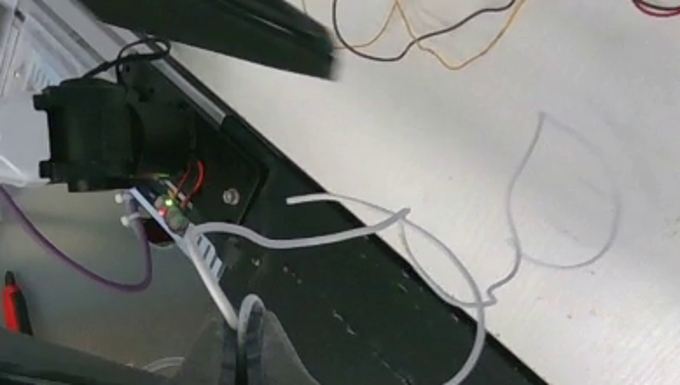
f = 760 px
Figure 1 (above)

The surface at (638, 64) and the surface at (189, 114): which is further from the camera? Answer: The surface at (189, 114).
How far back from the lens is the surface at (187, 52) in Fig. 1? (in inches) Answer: 25 in.
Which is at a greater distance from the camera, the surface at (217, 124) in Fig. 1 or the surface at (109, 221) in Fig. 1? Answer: The surface at (109, 221) in Fig. 1.
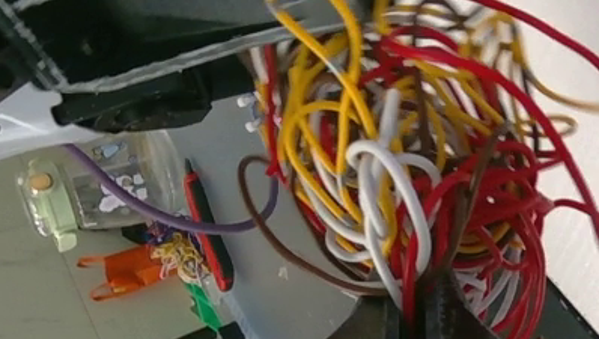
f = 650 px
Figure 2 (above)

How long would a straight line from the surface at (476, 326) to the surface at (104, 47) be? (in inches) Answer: 4 in.
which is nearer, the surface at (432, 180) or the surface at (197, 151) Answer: The surface at (432, 180).
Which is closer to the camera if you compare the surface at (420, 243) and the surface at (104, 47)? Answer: The surface at (420, 243).
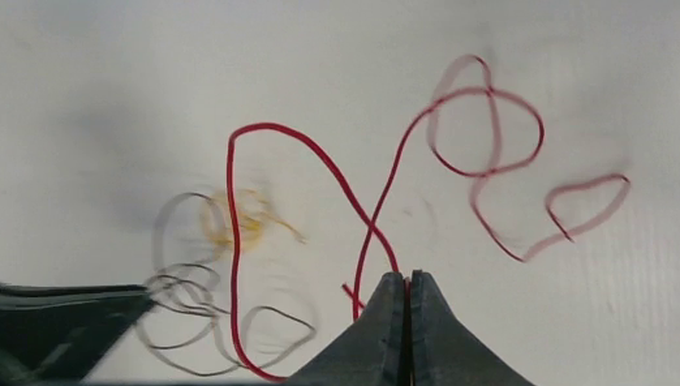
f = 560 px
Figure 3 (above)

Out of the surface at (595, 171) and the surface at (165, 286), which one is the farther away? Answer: The surface at (165, 286).
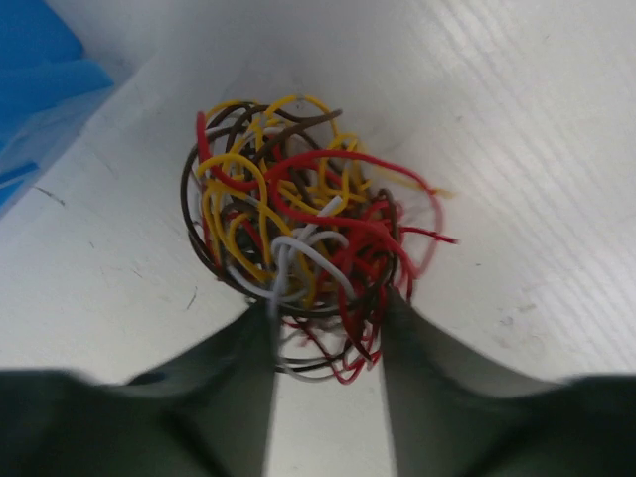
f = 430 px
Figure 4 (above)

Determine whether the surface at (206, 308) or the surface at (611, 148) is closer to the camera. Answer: The surface at (611, 148).
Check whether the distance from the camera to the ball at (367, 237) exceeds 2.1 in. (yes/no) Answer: Yes.
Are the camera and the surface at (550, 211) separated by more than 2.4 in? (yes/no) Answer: Yes.
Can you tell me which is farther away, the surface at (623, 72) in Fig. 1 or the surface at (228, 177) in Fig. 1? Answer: The surface at (228, 177) in Fig. 1.
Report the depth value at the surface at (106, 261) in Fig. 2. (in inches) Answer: 118 in.
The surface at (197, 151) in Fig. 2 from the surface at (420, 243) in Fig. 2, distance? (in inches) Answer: 25 in.
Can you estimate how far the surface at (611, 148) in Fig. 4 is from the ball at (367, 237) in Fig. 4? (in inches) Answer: 3 in.
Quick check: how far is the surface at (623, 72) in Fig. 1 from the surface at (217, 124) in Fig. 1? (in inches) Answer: 12 in.
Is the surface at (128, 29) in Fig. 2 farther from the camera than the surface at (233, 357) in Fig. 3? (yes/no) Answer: No.
